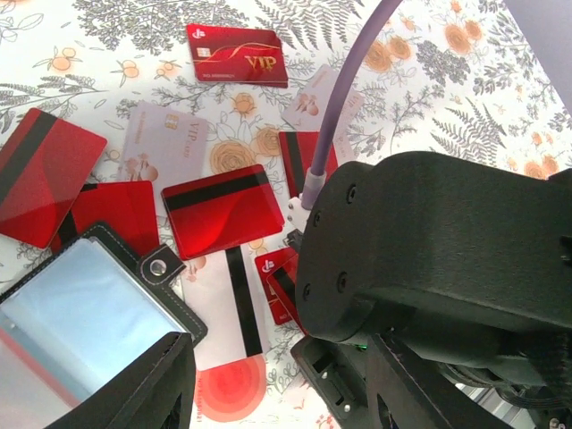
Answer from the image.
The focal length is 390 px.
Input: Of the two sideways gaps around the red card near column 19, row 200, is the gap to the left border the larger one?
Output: no
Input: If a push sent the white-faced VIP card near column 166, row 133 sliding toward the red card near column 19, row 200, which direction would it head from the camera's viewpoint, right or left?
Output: left
